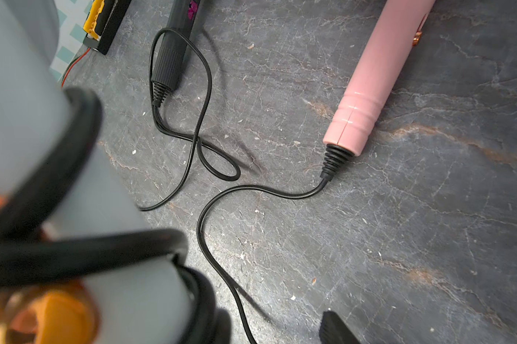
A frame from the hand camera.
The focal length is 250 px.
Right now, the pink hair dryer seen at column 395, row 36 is 24 cm from the gripper tips.
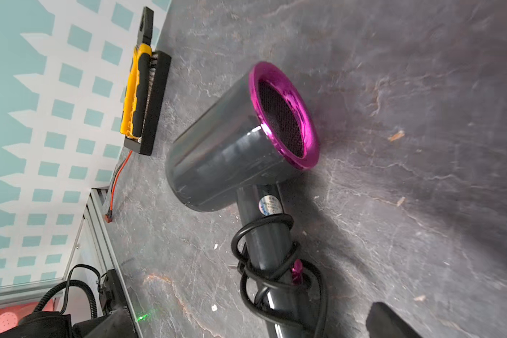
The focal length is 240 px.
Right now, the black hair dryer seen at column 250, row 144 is 9 cm from the gripper tips.
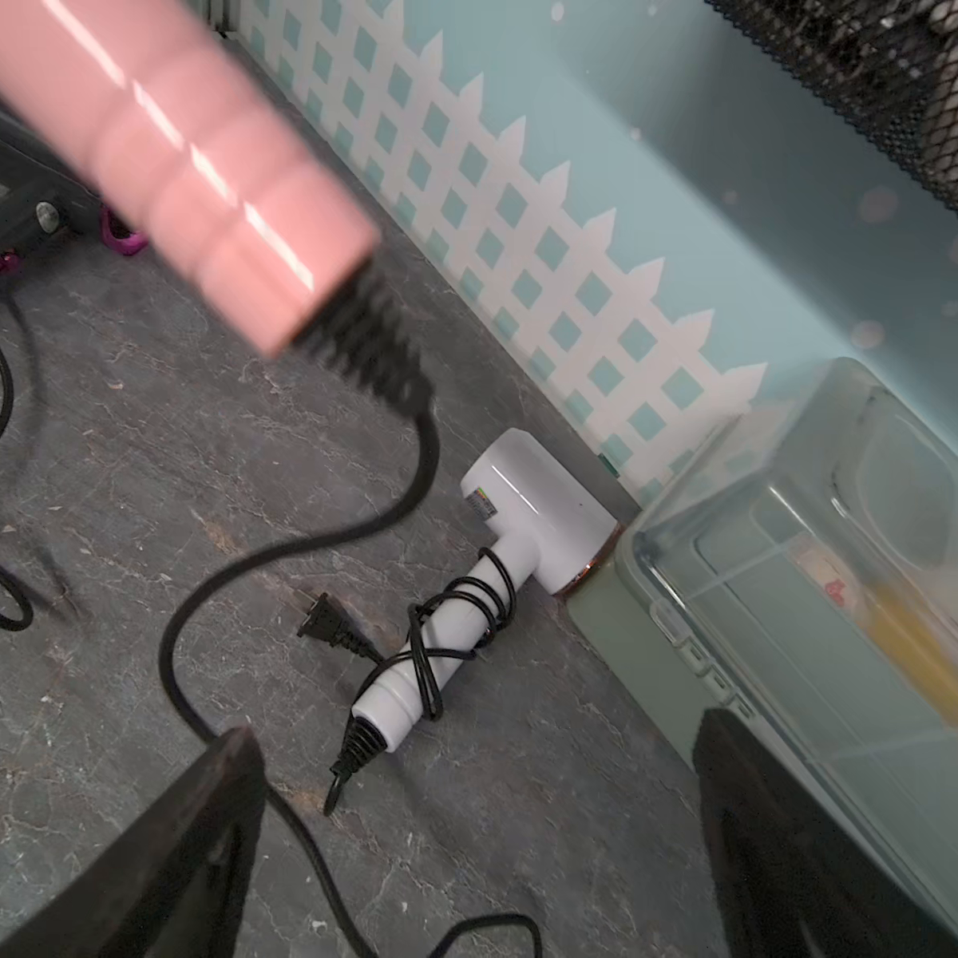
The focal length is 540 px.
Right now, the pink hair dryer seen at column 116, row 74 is 12 cm from the gripper tips.
